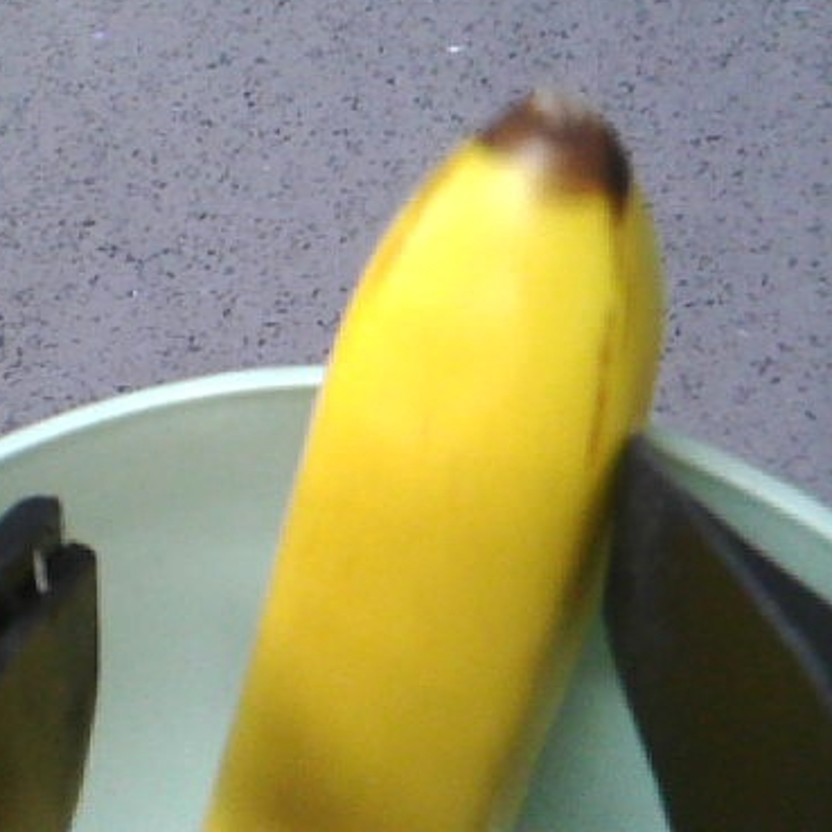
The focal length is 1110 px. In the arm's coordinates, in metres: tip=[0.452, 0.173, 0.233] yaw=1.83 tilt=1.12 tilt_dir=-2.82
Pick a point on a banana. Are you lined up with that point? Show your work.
Banana: pixel (488, 391)
Spot straight below the gripper: (354, 580)
Gap right in the picture ~ 0.017 m
Gap up in the picture ~ 0.012 m
Picture right, in the arm's axes = (cos(yaw), sin(yaw)) = (cos(1.83), sin(1.83)) = (-0.256, 0.967)
Picture up, in the arm's axes = (-sin(yaw), cos(yaw)) = (-0.967, -0.256)
Move = gap right * picture right + gap up * picture up = 0.017 * (-0.256, 0.967) + 0.012 * (-0.967, -0.256) = (-0.016, 0.013) m
Goal = tip + move = (0.452, 0.173) + (-0.016, 0.013) = (0.436, 0.186) m
Distance to move = sqrt((-0.016)**2 + 0.013**2) = 0.021 m
Lined up (within 0.02 m)? 0.021 >= 0.02, so no
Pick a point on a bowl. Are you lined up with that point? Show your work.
Bowl: pixel (172, 476)
Spot straight below the gripper: (354, 580)
Gap right in the picture ~ -0.029 m
Gap up in the picture ~ 0.030 m
Picture right, in the arm's axes = (cos(yaw), sin(yaw)) = (cos(1.83), sin(1.83)) = (-0.256, 0.967)
Picture up, in the arm's axes = (-sin(yaw), cos(yaw)) = (-0.967, -0.256)
Move = gap right * picture right + gap up * picture up = -0.029 * (-0.256, 0.967) + 0.030 * (-0.967, -0.256) = (-0.022, -0.036) m
Goal = tip + move = (0.452, 0.173) + (-0.022, -0.036) = (0.430, 0.137) m
Distance to move = sqrt((-0.022)**2 + (-0.036)**2) = 0.042 m
Lined up (within 0.02 m)? 0.042 >= 0.02, so no
